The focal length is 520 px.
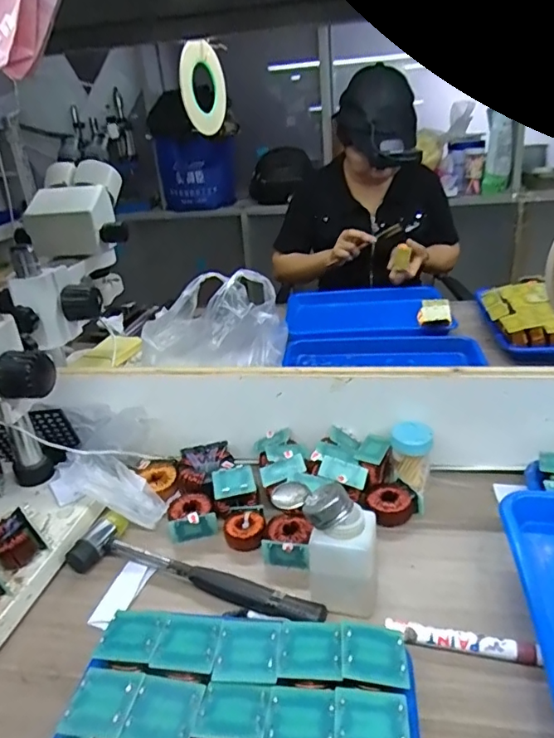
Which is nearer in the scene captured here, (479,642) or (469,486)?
(479,642)

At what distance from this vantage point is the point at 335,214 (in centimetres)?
133.4

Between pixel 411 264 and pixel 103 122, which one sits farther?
pixel 103 122

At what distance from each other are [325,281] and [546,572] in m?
1.161

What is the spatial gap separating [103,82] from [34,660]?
2.190m

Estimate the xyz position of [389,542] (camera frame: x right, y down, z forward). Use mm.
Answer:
(115, 178, 530)

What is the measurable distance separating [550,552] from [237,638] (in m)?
0.283

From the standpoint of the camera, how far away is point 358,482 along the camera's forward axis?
557 millimetres

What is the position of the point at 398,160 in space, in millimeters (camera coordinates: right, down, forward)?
(249, -428, 1057)

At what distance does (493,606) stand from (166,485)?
1.217ft

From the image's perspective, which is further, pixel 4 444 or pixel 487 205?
pixel 487 205

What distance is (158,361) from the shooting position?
2.374 feet

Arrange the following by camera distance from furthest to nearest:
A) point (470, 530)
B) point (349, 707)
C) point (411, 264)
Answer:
1. point (411, 264)
2. point (470, 530)
3. point (349, 707)

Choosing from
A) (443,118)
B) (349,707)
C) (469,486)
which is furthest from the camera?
(443,118)

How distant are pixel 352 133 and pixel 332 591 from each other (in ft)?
3.179

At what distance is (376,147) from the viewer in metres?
1.084

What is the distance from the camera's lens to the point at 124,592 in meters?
0.505

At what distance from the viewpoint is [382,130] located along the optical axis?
1116 mm

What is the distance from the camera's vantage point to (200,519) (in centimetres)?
56.1

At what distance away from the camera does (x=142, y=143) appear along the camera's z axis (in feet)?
6.698

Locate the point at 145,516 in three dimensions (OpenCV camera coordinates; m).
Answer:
(-0.149, 0.166, 0.583)

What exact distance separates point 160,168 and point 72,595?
184.8cm

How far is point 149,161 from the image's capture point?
81.75 inches
